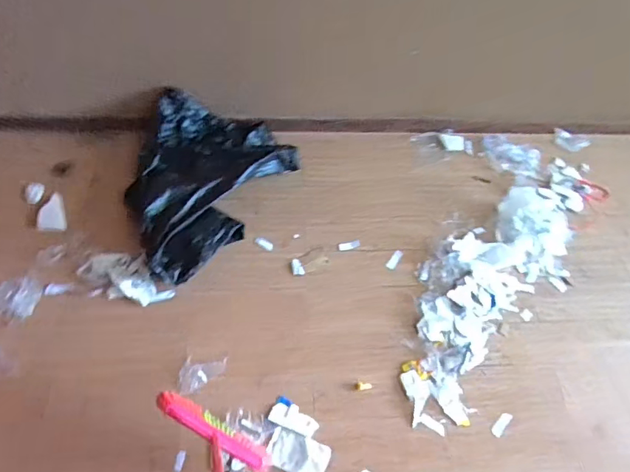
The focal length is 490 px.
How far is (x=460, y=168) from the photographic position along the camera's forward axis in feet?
6.026

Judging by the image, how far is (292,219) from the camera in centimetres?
190.7

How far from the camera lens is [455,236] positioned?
1.670m

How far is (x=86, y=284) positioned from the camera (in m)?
1.534

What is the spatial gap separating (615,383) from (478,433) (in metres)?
0.451

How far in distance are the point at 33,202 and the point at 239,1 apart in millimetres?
1189

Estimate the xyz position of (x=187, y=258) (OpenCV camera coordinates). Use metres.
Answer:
(-0.403, 0.072, 1.537)

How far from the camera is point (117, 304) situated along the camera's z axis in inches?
59.74

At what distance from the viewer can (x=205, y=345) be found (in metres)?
1.481

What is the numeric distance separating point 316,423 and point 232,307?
43.2 centimetres

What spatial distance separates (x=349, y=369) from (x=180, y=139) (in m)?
0.976

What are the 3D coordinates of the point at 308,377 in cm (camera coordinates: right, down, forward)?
(-1.8, 42.6, 146.4)

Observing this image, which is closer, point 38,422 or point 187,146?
point 38,422

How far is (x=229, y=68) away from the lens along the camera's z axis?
2274 millimetres

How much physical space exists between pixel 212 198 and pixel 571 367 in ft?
4.106

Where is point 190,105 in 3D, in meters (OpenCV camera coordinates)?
(-0.439, -0.461, 1.711)

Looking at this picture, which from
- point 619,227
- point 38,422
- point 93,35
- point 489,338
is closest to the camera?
point 38,422

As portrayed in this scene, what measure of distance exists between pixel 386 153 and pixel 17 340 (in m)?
1.423

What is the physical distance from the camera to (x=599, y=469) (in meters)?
1.432

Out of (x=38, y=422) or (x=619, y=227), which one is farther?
(x=619, y=227)

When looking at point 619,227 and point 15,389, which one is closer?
point 15,389

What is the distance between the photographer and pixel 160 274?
1.507 m

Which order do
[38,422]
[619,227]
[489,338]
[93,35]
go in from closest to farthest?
[38,422], [489,338], [619,227], [93,35]
